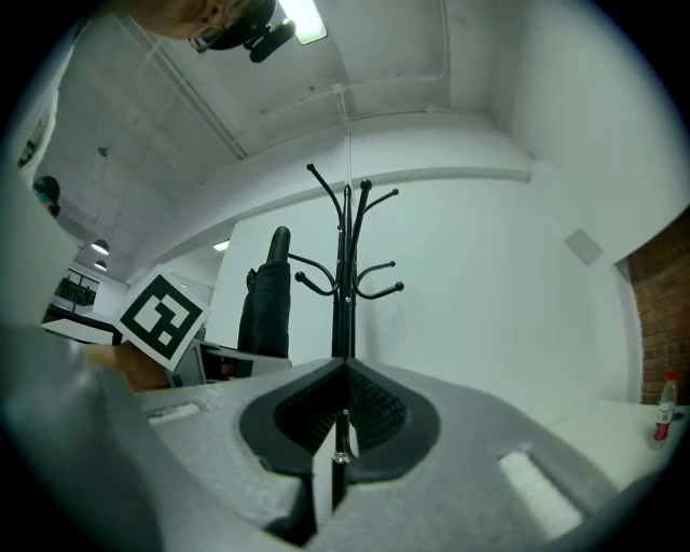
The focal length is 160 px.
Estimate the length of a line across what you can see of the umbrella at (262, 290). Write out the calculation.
True size ≈ 5.6 cm
Edges: (248, 290), (289, 292)
Apparent size = √((289 - 248)² + (292 - 290)²) = 41 px
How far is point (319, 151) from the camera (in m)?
1.309
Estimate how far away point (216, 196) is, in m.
1.707
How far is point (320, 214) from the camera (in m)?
1.006
